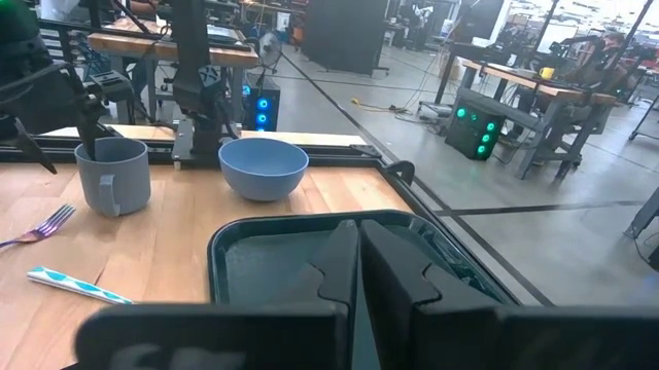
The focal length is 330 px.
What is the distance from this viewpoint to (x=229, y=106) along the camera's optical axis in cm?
62.6

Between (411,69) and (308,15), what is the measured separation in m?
1.757

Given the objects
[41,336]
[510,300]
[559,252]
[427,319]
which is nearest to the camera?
[427,319]

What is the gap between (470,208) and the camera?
8.085 ft

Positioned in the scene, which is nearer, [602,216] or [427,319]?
[427,319]

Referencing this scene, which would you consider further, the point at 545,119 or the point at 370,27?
the point at 370,27

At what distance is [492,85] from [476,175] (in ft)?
4.401

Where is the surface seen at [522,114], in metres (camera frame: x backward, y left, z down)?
(-3.155, -1.835, -0.646)

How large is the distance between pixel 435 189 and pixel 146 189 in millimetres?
2422

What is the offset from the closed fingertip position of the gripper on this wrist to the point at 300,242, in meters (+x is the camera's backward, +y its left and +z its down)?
(-0.384, 0.053, 0.069)

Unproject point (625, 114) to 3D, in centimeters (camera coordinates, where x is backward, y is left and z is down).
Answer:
(-490.7, -438.5, -100.7)

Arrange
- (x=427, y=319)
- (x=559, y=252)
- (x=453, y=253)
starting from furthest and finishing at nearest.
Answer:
1. (x=559, y=252)
2. (x=453, y=253)
3. (x=427, y=319)

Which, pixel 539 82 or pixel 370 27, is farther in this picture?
pixel 370 27

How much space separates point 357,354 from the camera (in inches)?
13.68

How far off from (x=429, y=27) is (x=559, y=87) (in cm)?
260.5

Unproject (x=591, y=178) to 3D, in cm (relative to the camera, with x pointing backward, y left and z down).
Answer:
(-347.6, -275.1, -4.6)

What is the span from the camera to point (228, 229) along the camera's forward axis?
461 millimetres

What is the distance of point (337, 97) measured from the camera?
168.50 inches

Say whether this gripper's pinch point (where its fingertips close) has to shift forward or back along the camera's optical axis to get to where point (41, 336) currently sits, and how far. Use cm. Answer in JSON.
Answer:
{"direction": "forward", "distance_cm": 20.0}

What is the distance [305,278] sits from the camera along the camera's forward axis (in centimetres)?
6.8

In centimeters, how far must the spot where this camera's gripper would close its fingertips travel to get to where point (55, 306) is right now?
38.3

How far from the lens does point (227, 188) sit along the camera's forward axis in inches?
23.39

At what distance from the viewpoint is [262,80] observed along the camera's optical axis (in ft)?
9.474

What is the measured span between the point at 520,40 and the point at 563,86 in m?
0.823

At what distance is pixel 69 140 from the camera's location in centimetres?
60.2

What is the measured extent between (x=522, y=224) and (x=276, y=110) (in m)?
2.072

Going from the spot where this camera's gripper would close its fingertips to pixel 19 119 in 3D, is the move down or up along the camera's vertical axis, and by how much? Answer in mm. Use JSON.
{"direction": "up", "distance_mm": 84}
